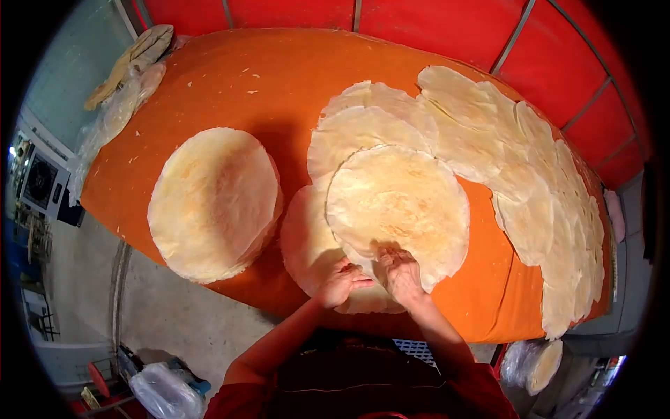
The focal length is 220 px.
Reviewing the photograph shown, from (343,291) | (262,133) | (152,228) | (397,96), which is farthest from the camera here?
(397,96)

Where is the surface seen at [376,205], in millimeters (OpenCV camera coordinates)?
(107, -14, 506)

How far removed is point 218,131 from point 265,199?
258mm

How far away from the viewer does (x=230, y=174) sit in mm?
480

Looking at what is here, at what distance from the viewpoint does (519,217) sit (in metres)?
0.519

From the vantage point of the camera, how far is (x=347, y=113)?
596mm

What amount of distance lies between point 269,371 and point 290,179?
1.375 feet

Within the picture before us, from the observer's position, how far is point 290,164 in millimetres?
539

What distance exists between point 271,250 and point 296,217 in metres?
0.094

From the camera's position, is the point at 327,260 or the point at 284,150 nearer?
the point at 327,260

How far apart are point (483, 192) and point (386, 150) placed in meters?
0.339

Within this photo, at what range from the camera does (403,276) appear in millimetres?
351

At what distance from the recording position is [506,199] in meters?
0.538

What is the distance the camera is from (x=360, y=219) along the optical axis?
0.487 m

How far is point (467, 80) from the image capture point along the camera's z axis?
2.353 ft

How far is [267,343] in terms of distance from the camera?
0.920 feet

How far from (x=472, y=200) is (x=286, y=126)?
1.942 feet

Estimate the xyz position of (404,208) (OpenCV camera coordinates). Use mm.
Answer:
(181, -6, 512)

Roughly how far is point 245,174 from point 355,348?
0.448 meters

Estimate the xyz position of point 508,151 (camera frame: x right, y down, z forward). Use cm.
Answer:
(69.2, -23.2, 59.9)

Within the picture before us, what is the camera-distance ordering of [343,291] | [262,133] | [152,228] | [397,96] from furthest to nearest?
[397,96], [262,133], [152,228], [343,291]

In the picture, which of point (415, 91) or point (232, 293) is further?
point (415, 91)

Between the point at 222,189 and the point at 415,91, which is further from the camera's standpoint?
the point at 415,91
